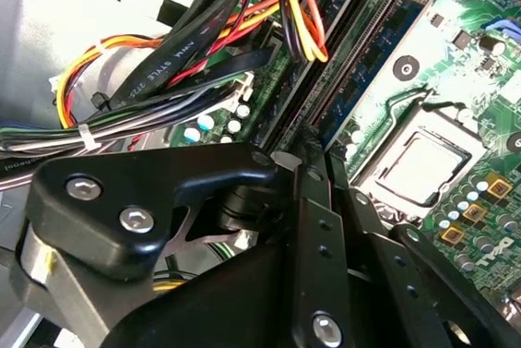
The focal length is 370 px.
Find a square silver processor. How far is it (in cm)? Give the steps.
Location: (431, 151)
Opposite edges: (386, 205), (455, 120)
Apparent span = √((455 − 386)² + (205 − 120)²) = 109 px
True span ≈ 5.5 cm
Depth = focal length × true span / apparent span = 370 × 5.5 / 109 = 18.7 cm
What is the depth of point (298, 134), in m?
0.169
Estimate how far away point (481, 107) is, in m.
0.175
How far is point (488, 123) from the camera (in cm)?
17.9
